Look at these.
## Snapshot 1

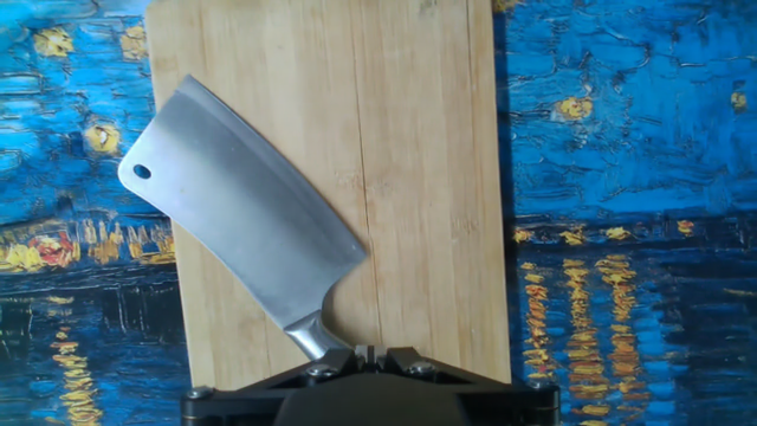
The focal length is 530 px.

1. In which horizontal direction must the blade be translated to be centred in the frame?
Right
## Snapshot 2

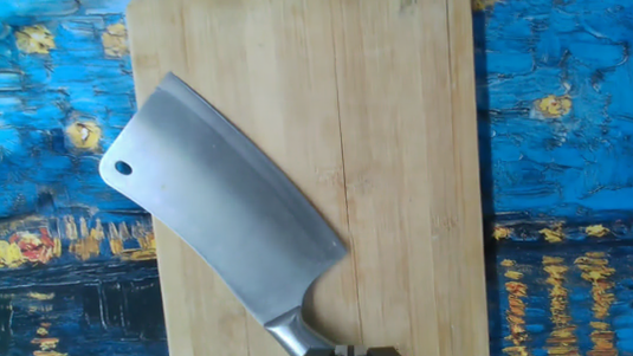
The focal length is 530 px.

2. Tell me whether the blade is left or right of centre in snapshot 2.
Left
